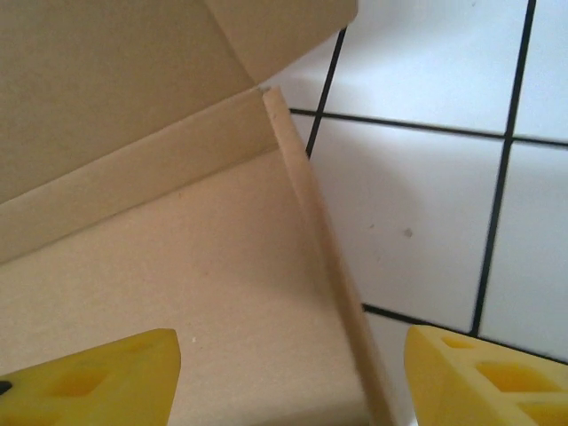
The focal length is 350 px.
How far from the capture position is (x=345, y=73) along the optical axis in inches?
8.20

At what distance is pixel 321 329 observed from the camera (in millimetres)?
176

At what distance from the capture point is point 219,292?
0.640 ft

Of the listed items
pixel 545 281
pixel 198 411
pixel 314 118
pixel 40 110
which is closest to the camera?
pixel 40 110

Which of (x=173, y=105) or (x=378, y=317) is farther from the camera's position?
(x=378, y=317)

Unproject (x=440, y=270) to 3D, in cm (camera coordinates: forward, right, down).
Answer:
(16.8, 7.6, 2.6)

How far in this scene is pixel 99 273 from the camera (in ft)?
0.719

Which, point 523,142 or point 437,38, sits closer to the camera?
point 523,142

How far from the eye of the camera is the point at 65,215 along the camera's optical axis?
0.685 ft

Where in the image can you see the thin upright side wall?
(319,257)

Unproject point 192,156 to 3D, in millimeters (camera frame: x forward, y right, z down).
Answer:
(190, -50, -33)

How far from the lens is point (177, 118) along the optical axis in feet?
0.519

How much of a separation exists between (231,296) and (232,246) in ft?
0.092

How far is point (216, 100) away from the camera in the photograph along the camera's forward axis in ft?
0.509

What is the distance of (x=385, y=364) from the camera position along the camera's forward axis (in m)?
0.164

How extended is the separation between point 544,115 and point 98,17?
198 mm

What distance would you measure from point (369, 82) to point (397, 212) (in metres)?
0.079

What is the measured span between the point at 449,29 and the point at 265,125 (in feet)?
0.394
